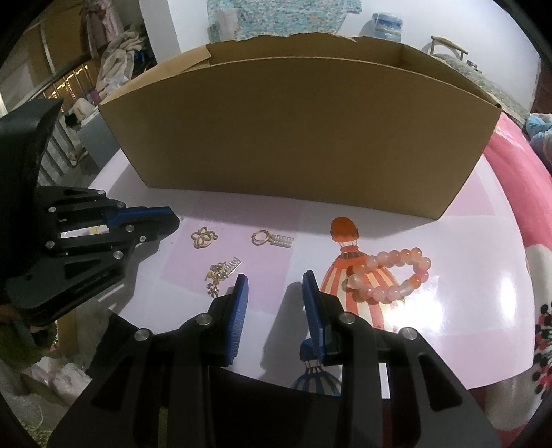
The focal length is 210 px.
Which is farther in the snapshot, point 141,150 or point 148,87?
point 141,150

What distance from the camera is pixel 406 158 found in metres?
0.107

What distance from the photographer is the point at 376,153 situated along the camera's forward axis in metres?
0.112

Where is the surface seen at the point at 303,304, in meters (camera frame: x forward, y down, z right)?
(0.128, 0.048, 0.019)

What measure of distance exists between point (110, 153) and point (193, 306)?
1563mm

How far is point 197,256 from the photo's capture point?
155mm

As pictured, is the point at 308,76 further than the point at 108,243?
No

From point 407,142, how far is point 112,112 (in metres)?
0.217

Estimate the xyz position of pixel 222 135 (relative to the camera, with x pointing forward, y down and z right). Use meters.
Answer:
(0.129, -0.061, -0.034)

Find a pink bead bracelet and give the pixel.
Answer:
(393,275)

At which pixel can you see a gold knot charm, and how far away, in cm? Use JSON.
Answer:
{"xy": [204, 238], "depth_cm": 16.3}

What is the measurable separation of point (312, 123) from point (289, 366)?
142 mm

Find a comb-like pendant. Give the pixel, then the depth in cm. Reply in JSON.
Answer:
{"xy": [272, 238], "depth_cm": 15.6}

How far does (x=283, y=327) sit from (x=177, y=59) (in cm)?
31.5

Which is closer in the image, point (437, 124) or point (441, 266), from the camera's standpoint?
point (437, 124)

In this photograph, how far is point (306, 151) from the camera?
0.127 meters

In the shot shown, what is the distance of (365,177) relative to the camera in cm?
13.3

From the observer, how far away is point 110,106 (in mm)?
112

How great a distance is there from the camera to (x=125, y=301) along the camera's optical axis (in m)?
0.139

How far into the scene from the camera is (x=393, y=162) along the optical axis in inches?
4.47
